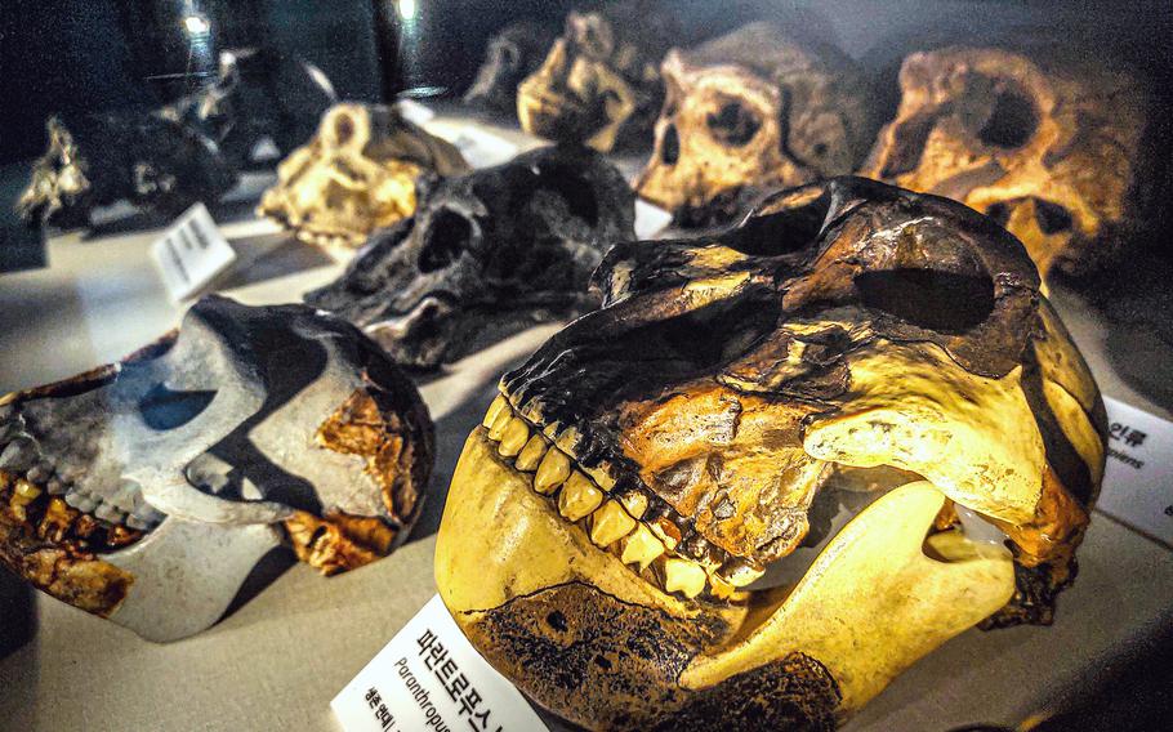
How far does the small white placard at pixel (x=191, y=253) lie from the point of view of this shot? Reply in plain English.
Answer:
The small white placard at pixel (x=191, y=253) lies at roughly 616 millimeters from the camera.
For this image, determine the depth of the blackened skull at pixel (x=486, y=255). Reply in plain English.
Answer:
The blackened skull at pixel (x=486, y=255) appears at a camera distance of 487 millimeters.
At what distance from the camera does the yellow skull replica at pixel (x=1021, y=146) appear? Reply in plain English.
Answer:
By my estimate, the yellow skull replica at pixel (x=1021, y=146) is 463 millimeters from the camera.
